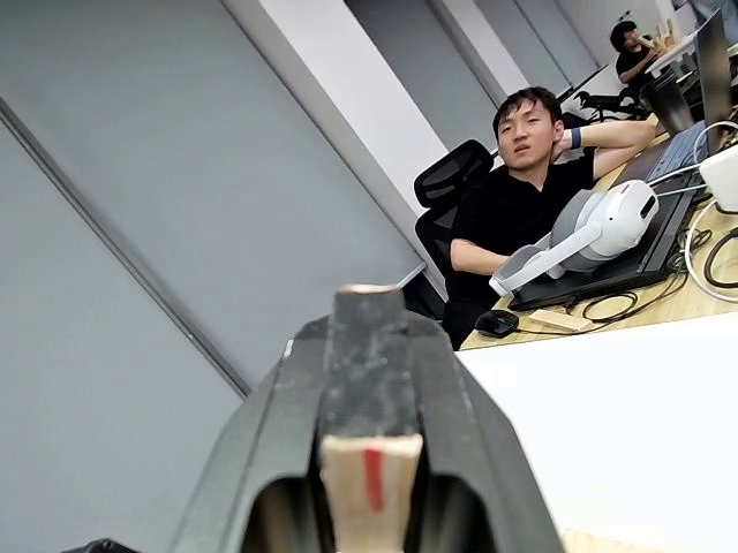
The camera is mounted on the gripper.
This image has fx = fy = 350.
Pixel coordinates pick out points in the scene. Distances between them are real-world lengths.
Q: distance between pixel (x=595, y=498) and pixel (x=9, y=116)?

1.9 m.

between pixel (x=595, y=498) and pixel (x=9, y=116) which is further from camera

Pixel (x=9, y=116).

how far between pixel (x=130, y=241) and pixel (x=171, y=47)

0.9 m.

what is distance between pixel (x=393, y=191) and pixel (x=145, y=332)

1.2 m.

